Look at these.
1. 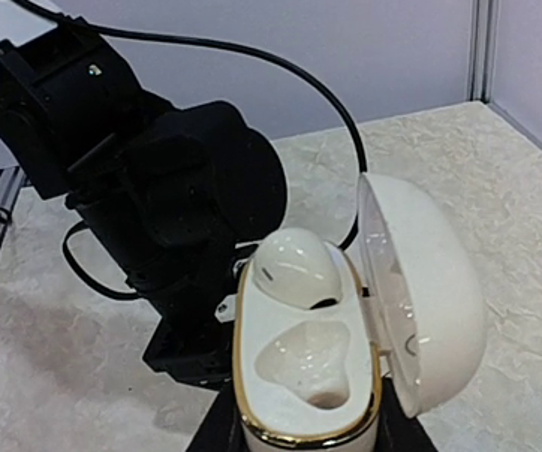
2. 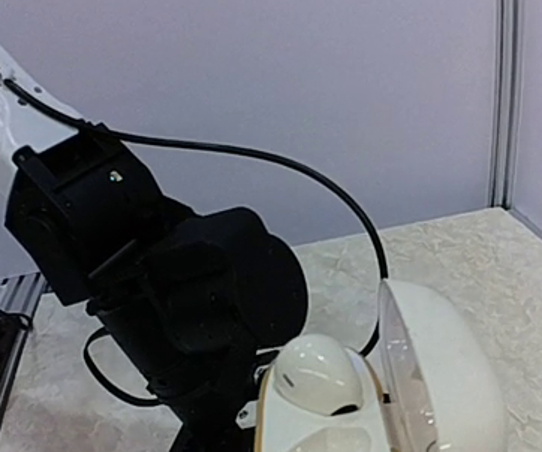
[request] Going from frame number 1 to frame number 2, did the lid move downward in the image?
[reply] Yes
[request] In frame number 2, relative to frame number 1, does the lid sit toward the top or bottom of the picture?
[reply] Bottom
